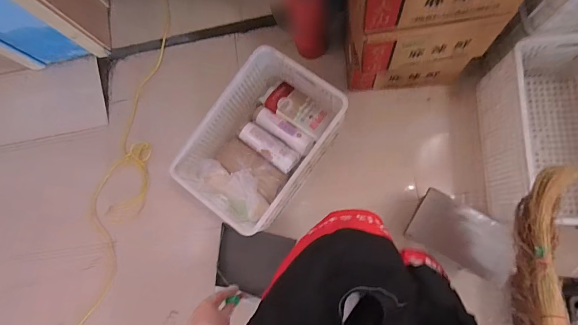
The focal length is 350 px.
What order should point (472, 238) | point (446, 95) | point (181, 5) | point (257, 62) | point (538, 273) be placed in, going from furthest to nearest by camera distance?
point (181, 5)
point (446, 95)
point (257, 62)
point (472, 238)
point (538, 273)

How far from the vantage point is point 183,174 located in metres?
1.14

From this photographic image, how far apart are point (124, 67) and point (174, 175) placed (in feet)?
2.22

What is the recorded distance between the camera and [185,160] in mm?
1100

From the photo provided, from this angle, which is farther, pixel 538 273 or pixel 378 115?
pixel 378 115

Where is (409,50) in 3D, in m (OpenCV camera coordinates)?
(0.345, -0.323, 1.018)

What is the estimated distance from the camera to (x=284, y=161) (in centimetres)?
119.8

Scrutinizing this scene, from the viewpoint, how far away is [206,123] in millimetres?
1115

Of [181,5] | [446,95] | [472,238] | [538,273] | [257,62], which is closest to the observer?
[538,273]

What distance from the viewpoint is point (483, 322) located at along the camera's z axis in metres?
1.15

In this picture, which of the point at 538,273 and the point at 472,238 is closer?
the point at 538,273

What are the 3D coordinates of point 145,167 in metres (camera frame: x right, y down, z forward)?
(-0.578, 0.019, 1.362)

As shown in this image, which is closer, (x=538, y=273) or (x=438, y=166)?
(x=538, y=273)

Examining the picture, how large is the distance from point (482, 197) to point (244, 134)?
84.7cm

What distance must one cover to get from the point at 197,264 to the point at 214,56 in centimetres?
85.1

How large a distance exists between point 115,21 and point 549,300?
169.3cm

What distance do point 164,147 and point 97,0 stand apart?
0.70 meters

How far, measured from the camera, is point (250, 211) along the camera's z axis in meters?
1.18

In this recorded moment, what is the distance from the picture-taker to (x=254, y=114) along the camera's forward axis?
4.241 feet

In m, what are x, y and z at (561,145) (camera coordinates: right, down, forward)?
(0.928, -0.059, 1.227)

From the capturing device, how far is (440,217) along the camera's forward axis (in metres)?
1.05

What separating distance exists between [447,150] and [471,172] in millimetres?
117

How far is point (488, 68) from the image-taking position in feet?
3.99
